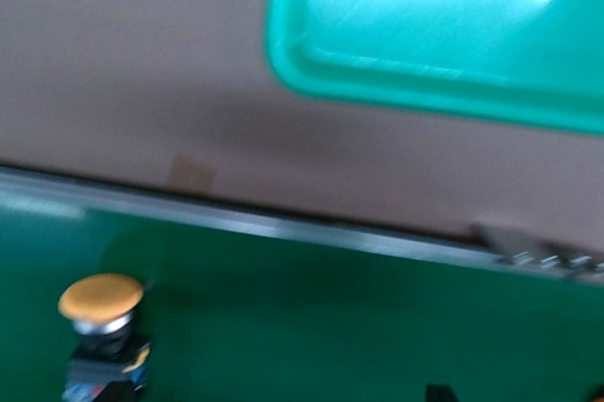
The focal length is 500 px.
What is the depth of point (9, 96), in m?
0.312
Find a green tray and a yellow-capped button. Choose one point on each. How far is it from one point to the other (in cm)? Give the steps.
Green tray: pixel (567, 19), depth ≈ 28.6 cm
Yellow-capped button: pixel (101, 298), depth ≈ 26.3 cm
Offset across the image ≈ 30.7 cm
Depth offset = 28.6 − 26.3 = 2.3 cm
Total distance = √(offset across the image² + depth offset²) = √(30.7² + 2.3²) = 30.8 cm
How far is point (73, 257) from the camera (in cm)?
27.2
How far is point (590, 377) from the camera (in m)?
0.288
